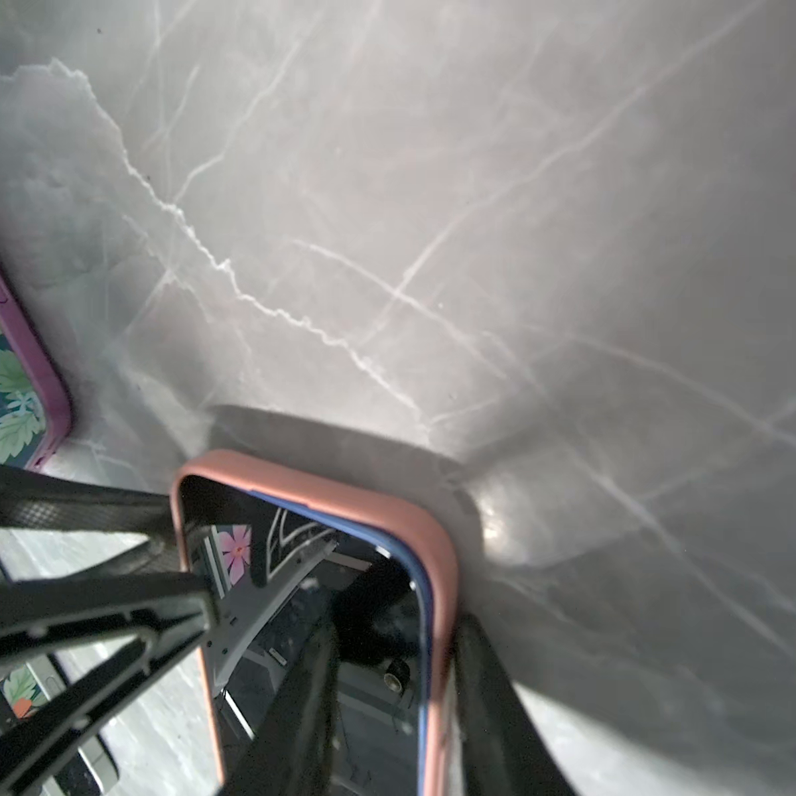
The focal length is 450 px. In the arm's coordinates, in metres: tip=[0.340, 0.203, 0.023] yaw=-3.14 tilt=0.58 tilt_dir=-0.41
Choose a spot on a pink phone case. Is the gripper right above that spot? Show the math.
Pink phone case: pixel (391, 515)
Going straight down, the gripper lands at: (386, 639)
Error right in the image ≈ 0.000 m
Error up in the image ≈ 0.026 m
Image right, in the arm's axes = (cos(yaw), sin(yaw)) = (cos(-3.14), sin(-3.14)) = (-1.000, -0.002)
Image up, in the arm's axes = (-sin(yaw), cos(yaw)) = (0.002, -1.000)
Move = error right × image right + error up × image up = 0.000 × (-1.000, -0.002) + 0.026 × (0.002, -1.000) = (0.000, -0.026) m
Goal = tip + move = (0.340, 0.203) + (0.000, -0.026) = (0.340, 0.177) m
Distance to move = √(0.000² + (-0.026)²) = 0.026 m
Lined up (within 0.02 m)? 0.026 ≥ 0.02, so no
